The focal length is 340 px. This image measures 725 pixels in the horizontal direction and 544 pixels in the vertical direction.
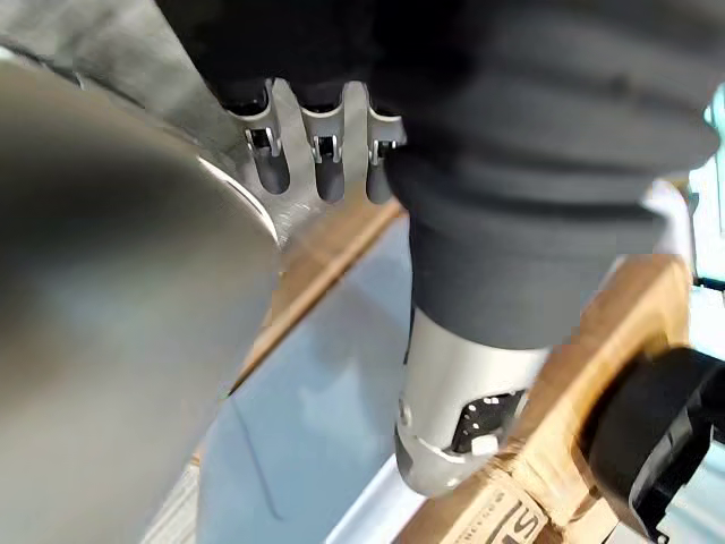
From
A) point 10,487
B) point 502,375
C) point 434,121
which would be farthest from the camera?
point 502,375

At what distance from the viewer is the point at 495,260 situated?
2.99 inches

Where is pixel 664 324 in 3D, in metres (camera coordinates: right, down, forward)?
(0.267, 0.038, 0.318)

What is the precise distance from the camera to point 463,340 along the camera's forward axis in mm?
117

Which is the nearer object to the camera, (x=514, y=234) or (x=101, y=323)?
(x=514, y=234)

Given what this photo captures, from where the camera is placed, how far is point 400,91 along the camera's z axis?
0.067 meters

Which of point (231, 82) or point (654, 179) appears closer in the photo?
point (654, 179)

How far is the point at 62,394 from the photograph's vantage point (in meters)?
0.094

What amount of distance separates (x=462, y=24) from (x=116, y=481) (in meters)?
0.158

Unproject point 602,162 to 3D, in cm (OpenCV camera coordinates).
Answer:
(4.0, -2.1, 6.1)

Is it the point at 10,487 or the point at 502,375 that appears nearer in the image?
the point at 10,487

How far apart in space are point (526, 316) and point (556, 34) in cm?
6.0

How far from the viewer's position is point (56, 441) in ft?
0.310

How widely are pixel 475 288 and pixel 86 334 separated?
10.6 cm

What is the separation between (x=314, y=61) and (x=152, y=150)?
0.277 ft

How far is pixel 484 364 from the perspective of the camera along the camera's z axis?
0.411ft

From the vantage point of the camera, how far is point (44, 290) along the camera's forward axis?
9.1 centimetres

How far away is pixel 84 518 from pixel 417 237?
5.44 inches

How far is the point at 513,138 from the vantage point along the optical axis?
0.198ft

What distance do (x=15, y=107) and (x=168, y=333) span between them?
0.083 m

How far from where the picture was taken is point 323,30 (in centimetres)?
7.3

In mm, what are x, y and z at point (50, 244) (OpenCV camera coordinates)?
(-87, -10, 93)

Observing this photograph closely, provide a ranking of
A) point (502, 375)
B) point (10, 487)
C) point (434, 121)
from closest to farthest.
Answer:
point (434, 121) < point (10, 487) < point (502, 375)
